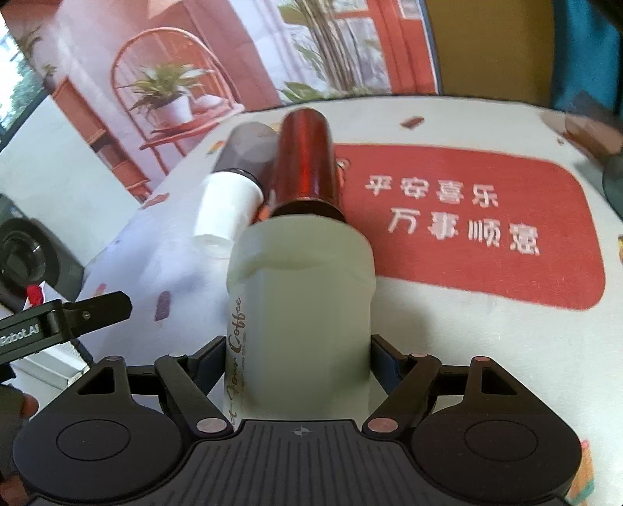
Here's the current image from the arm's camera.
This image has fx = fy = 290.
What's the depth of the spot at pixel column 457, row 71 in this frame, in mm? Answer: Around 372 mm.
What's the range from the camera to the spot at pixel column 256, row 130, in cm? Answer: Around 32.9 cm.
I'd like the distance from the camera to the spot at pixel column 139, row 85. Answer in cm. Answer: Around 58.3 cm.
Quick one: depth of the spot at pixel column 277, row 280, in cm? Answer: Around 10.6 cm.
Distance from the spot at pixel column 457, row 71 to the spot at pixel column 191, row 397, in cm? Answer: Around 58.5 cm.
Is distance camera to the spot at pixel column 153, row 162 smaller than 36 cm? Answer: No.
